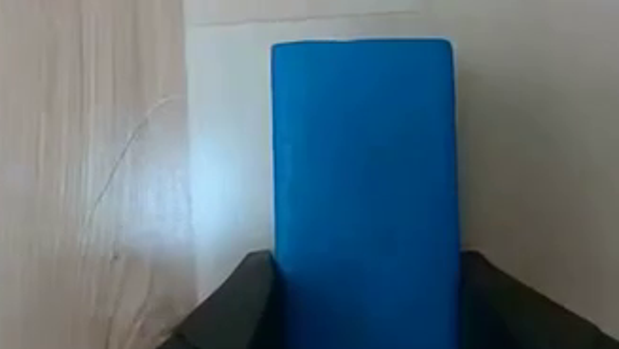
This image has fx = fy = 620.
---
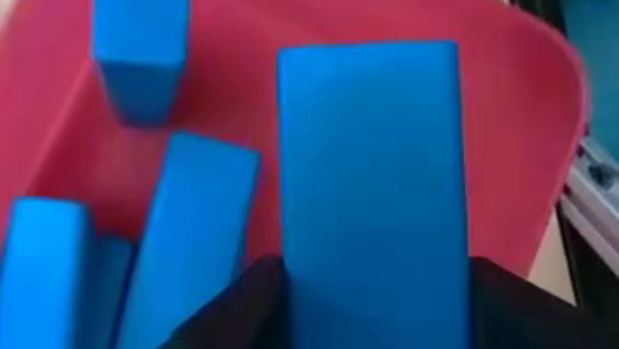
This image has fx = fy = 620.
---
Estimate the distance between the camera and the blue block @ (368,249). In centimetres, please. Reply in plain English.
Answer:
The distance between the lens and the blue block @ (368,249) is 9.3 centimeters.
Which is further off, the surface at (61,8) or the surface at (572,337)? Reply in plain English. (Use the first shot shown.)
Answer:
Between the surface at (61,8) and the surface at (572,337), the object deeper in the scene is the surface at (61,8).
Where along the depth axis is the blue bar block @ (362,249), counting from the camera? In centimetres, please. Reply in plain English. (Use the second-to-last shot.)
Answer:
From the lens, the blue bar block @ (362,249) is about 8.9 centimeters away.
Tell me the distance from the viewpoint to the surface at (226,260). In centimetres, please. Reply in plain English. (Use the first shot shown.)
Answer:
Seen from the camera, the surface at (226,260) lies at a depth of 10.6 centimeters.
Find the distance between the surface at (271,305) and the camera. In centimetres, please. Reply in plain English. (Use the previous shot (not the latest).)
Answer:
From where the picture was taken, the surface at (271,305) is about 8.5 centimeters away.
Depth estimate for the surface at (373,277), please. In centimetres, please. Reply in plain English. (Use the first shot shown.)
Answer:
The distance from the camera to the surface at (373,277) is 8.9 centimeters.
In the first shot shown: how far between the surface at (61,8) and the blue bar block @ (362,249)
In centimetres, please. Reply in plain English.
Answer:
distance from the surface at (61,8) to the blue bar block @ (362,249) is roughly 6.6 centimeters
